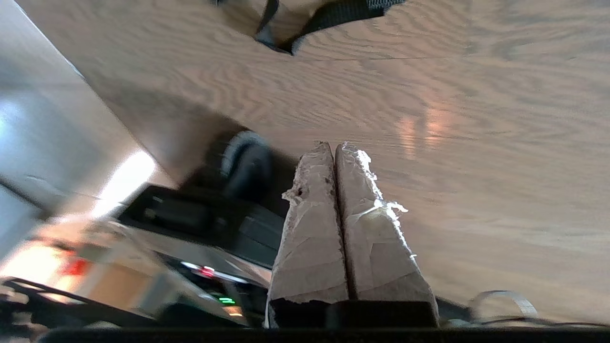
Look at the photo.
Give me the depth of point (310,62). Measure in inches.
Approximately 17.1 in.
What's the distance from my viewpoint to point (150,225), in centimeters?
That's 46.9 cm.
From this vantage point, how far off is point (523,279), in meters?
Close to 0.679 m.
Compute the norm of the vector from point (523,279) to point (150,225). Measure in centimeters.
Looks like 77.1 cm.
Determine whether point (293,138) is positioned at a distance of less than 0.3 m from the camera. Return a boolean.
false
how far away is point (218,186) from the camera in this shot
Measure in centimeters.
I'd estimate 51.4 cm.
